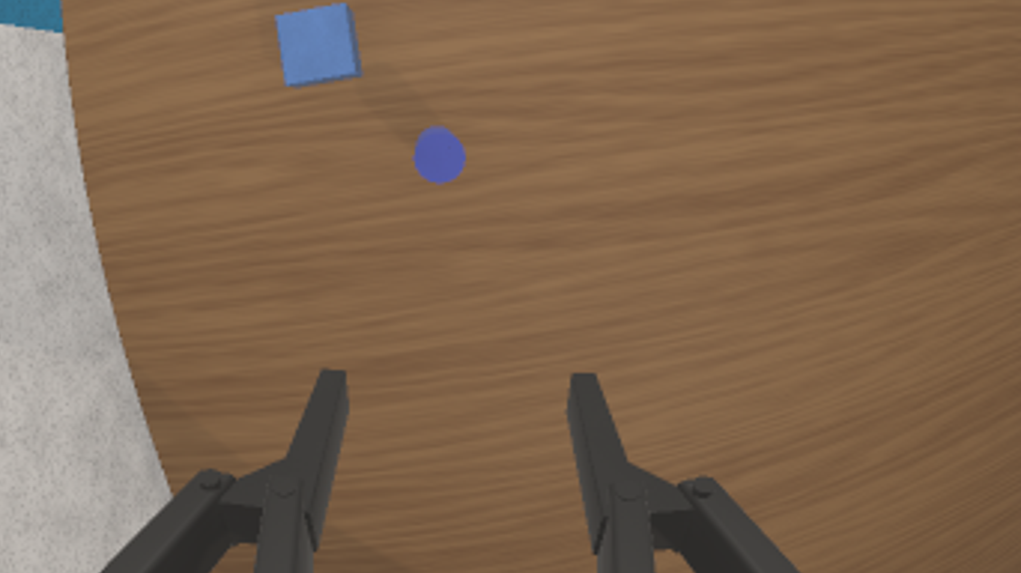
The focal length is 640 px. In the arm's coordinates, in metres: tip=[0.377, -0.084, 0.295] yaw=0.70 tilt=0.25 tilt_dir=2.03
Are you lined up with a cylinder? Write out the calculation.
Cylinder: pixel (440, 153)
Where the gripper would land: (435, 198)
Gap right in the picture ≈ 0.001 m
Gap up in the picture ≈ 0.038 m
Picture right, in the arm's axes = (cos(yaw), sin(yaw)) = (cos(0.70), sin(0.70)) = (0.765, 0.644)
Picture up, in the arm's axes = (-sin(yaw), cos(yaw)) = (-0.644, 0.765)
Move = gap right × picture right + gap up × picture up = 0.001 × (0.765, 0.644) + 0.038 × (-0.644, 0.765) = (-0.024, 0.030) m
Target = tip + move = (0.377, -0.084) + (-0.024, 0.030) = (0.353, -0.054) m
Length of the move = √((-0.024)² + 0.030²) = 0.038 m
Lined up (within 0.02 m)? 0.038 ≥ 0.02, so no
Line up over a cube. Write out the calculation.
Cube: pixel (317, 46)
Where the gripper would land: (435, 198)
Gap right in the picture ≈ -0.075 m
Gap up in the picture ≈ 0.102 m
Picture right, in the arm's axes = (cos(yaw), sin(yaw)) = (cos(0.70), sin(0.70)) = (0.765, 0.644)
Picture up, in the arm's axes = (-sin(yaw), cos(yaw)) = (-0.644, 0.765)
Move = gap right × picture right + gap up × picture up = -0.075 × (0.765, 0.644) + 0.102 × (-0.644, 0.765) = (-0.123, 0.030) m
Target = tip + move = (0.377, -0.084) + (-0.123, 0.030) = (0.254, -0.054) m
Length of the move = √((-0.123)² + 0.030²) = 0.127 m
Lined up already (within 0.02 m)? 0.127 ≥ 0.02, so no
